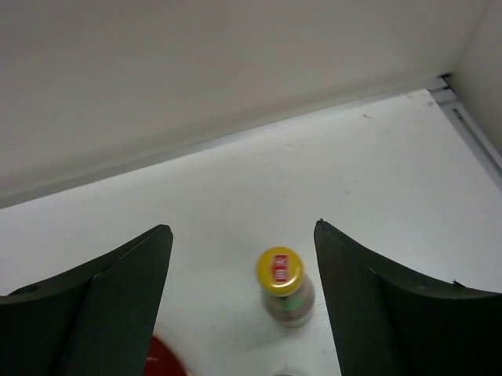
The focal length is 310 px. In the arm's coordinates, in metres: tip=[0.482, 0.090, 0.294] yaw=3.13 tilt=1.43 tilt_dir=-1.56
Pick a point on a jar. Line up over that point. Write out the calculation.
Jar: pixel (288, 294)
Where the gripper would land: (265, 274)
Error right in the picture ≈ 0.014 m
Error up in the picture ≈ -0.012 m
Picture right, in the arm's axes = (cos(yaw), sin(yaw)) = (cos(3.13), sin(3.13)) = (-1.000, 0.012)
Picture up, in the arm's axes = (-sin(yaw), cos(yaw)) = (-0.012, -1.000)
Move = error right * picture right + error up * picture up = 0.014 * (-1.000, 0.012) + (-0.012) * (-0.012, -1.000) = (-0.014, 0.012) m
New position = tip + move = (0.482, 0.090) + (-0.014, 0.012) = (0.468, 0.102) m
Distance to move = sqrt((-0.014)^2 + 0.012^2) = 0.018 m
Lined up before moving (within 0.02 m)? 0.018 < 0.02, so yes
